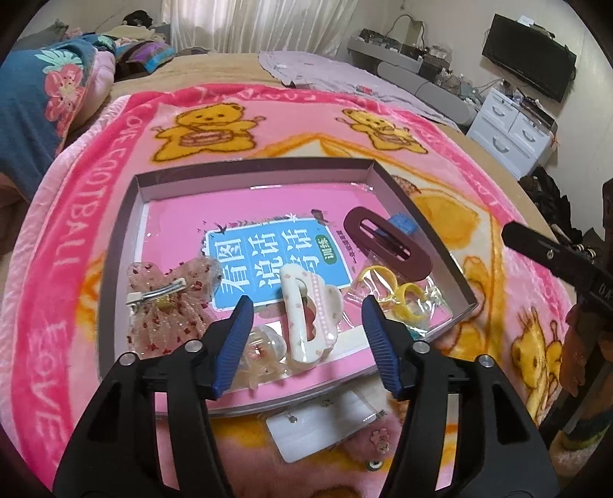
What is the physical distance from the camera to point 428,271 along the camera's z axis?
19.8cm

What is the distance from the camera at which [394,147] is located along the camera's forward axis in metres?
0.434

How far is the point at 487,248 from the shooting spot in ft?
0.958

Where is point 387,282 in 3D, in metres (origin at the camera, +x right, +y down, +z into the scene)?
(0.075, 0.034, 0.204)

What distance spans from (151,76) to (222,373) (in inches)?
43.78

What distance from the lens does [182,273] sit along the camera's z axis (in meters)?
0.158

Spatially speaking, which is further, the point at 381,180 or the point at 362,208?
the point at 381,180

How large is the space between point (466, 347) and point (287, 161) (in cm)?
28.7

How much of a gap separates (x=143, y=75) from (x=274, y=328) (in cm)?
113.5

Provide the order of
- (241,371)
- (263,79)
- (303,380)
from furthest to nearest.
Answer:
(263,79)
(303,380)
(241,371)

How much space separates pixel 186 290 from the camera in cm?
14.6

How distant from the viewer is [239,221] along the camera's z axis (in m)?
0.231

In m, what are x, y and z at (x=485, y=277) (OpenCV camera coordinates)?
(0.246, 0.046, 0.252)

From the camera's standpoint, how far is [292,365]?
134mm

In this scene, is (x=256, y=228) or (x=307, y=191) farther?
(x=307, y=191)

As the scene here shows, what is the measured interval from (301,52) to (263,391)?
5.903ft

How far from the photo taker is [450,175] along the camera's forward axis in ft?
1.370

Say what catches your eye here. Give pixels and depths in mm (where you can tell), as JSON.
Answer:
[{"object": "sparkly bow clip", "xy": [169, 303], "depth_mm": 135}, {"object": "clear bag", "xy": [399, 295]}, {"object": "maroon hair clip", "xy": [387, 241], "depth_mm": 221}, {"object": "clear ornament", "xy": [261, 353]}, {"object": "white dresser", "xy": [513, 130]}, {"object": "shallow box", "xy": [119, 245], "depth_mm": 157}]
